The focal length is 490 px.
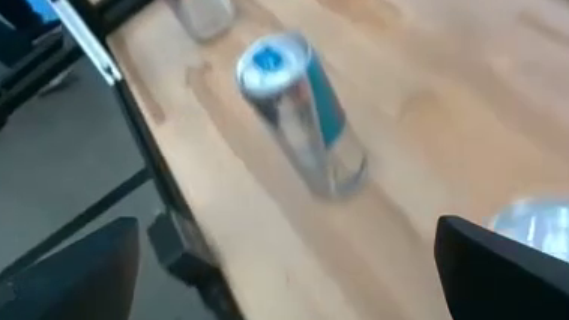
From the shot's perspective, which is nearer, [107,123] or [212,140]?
[212,140]

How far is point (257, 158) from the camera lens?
0.45 meters

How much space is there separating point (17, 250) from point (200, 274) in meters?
1.78

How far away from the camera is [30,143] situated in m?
2.23

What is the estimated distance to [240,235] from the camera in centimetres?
40.7

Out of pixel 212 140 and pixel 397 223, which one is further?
pixel 212 140

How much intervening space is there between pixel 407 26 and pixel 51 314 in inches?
17.57

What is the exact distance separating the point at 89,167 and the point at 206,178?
64.90 inches

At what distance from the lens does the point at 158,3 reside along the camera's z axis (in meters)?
0.68

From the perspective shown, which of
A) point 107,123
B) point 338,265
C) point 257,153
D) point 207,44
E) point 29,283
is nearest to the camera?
point 29,283

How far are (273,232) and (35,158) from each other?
6.816ft

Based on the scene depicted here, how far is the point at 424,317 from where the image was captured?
0.32 m

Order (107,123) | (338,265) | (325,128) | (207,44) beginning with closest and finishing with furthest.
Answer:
(325,128) → (338,265) → (207,44) → (107,123)

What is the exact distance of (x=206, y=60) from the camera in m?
0.56

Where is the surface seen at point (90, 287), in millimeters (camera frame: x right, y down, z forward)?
(-32, 21, 78)

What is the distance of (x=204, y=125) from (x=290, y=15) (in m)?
0.16

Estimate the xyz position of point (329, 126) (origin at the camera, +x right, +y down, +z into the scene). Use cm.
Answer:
(2.9, -2.2, 32.6)

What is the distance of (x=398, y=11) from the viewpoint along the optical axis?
477 mm

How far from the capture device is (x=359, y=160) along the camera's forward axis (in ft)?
1.23

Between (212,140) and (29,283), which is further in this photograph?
(212,140)

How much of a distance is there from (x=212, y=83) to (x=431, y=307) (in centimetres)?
32.8

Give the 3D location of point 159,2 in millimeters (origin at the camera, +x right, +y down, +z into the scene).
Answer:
(-178, -224, 681)

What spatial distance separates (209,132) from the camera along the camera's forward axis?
0.49m
